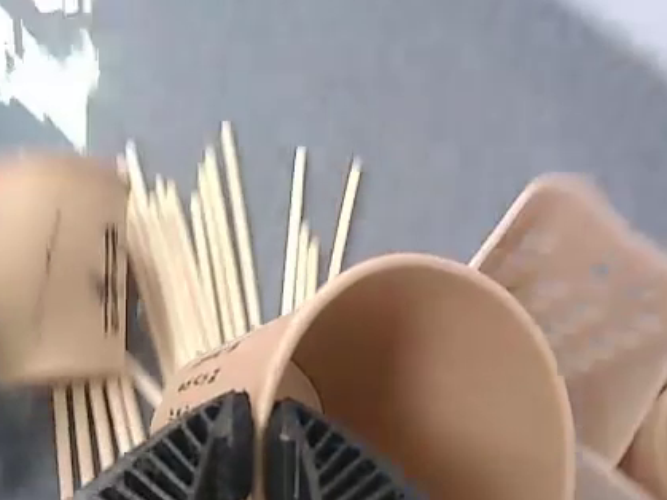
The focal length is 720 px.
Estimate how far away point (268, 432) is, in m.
0.127
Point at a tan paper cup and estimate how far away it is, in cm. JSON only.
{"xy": [45, 212], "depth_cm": 29.2}
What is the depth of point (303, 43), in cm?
42.9
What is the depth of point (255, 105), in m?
0.410
